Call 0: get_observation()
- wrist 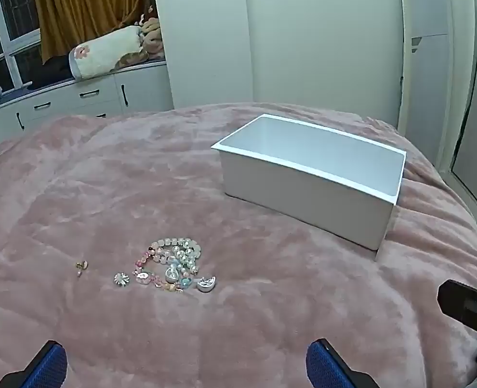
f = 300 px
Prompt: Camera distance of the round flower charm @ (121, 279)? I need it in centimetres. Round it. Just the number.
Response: 36

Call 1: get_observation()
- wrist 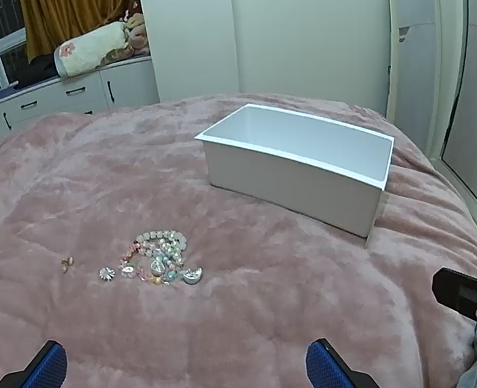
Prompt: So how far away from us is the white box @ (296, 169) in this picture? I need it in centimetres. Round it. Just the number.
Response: 40

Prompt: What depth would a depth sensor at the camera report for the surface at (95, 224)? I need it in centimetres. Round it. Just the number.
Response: 43

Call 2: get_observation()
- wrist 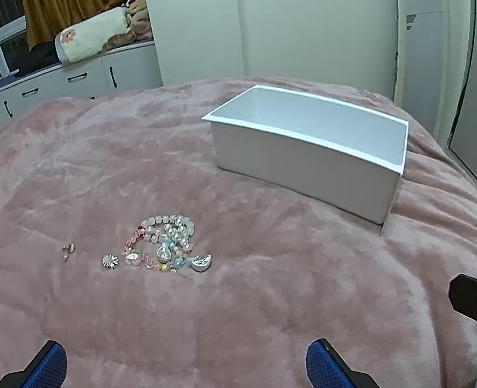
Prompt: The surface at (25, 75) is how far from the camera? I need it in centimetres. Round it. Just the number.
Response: 147

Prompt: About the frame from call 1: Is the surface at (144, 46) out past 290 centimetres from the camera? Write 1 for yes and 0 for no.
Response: 0

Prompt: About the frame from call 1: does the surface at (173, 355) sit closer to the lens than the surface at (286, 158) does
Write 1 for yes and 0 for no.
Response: 1

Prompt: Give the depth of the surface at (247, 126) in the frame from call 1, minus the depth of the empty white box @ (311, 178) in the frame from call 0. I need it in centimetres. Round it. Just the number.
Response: 19

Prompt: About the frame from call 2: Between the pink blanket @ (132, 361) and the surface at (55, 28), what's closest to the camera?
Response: pink blanket @ (132, 361)

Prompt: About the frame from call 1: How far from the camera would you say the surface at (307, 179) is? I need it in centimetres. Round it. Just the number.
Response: 40

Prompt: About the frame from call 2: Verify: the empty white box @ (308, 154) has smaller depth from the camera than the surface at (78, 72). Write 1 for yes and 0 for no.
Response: 1

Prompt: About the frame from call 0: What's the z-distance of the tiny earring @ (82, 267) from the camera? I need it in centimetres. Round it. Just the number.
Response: 38

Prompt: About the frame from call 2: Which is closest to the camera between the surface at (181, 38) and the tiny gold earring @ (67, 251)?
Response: tiny gold earring @ (67, 251)

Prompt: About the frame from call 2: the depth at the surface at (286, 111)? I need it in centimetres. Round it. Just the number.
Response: 54

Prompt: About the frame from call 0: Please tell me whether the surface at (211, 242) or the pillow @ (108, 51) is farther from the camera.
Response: pillow @ (108, 51)

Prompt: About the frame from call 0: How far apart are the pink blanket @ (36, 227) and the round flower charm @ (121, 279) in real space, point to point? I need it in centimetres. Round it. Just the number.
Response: 21

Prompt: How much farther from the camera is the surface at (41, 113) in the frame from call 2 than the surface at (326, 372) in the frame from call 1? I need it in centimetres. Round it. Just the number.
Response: 57

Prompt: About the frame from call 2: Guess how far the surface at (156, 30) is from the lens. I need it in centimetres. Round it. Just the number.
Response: 114

